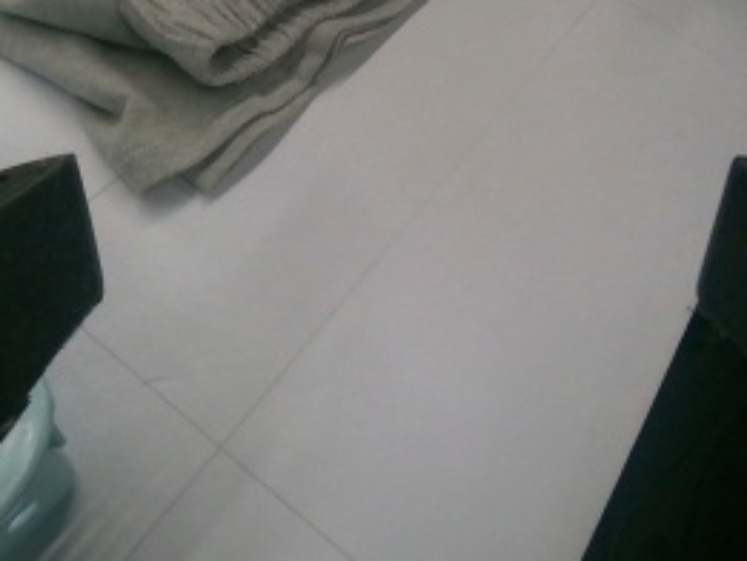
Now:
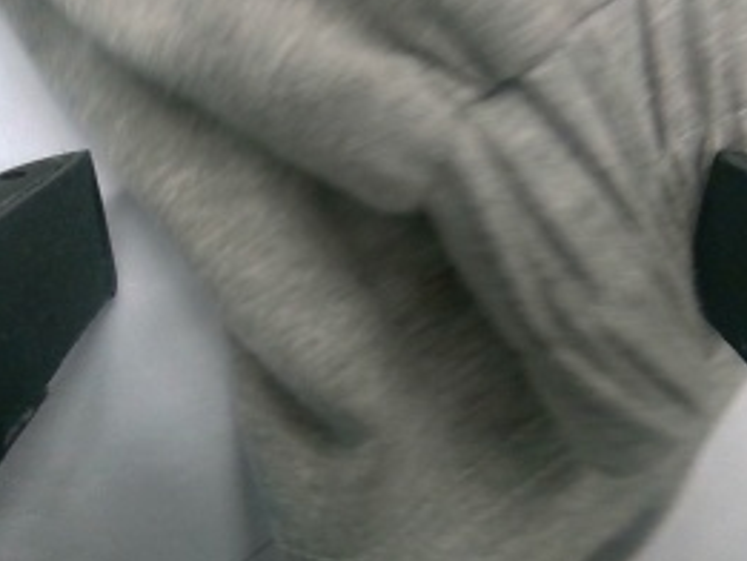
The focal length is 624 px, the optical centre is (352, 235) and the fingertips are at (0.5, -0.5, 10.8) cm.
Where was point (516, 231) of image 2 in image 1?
[142, 5]
